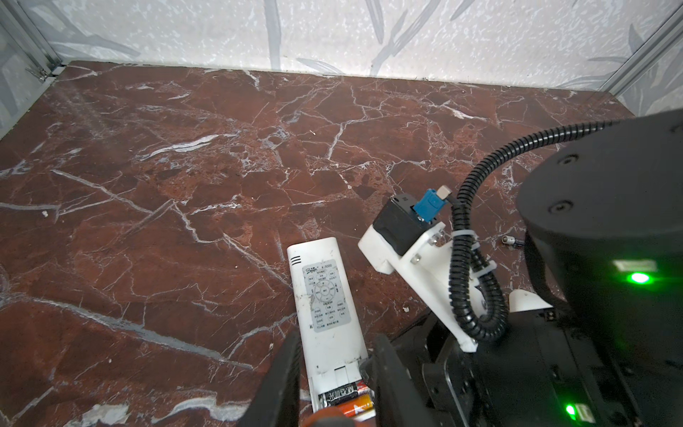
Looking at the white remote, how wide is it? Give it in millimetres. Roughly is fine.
Something like 54 mm.
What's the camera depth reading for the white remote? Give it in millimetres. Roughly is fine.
214 mm from the camera.
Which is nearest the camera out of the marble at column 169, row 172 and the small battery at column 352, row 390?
Pretty sure it's the small battery.
